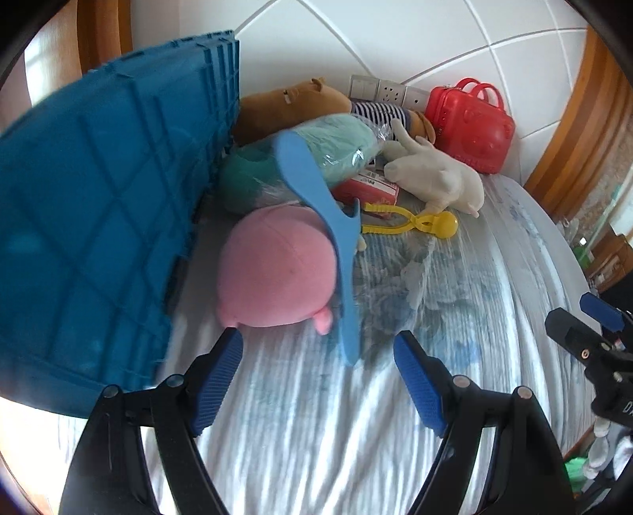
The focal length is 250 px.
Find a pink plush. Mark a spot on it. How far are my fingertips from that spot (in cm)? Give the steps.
Where the fingertips would meet: at (314, 332), depth ≈ 13.1 cm
Pink plush: at (277, 258), depth ≈ 23.8 cm
Ahead = object depth - fingertip depth = 23.8 - 13.1 = 10.7 cm
Right of the fingertips ≈ -3.6 cm
Down from the fingertips ≈ -4.4 cm
Distance = √(ahead² + right² + down²) = √(10.7² + (-3.6)² + (-4.4)²) = 12.1 cm
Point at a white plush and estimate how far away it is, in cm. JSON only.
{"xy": [420, 168], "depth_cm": 39.1}
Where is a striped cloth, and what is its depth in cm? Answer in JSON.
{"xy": [381, 113], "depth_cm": 46.4}
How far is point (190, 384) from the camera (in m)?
0.072
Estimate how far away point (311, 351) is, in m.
0.288
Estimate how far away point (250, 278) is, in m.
0.240
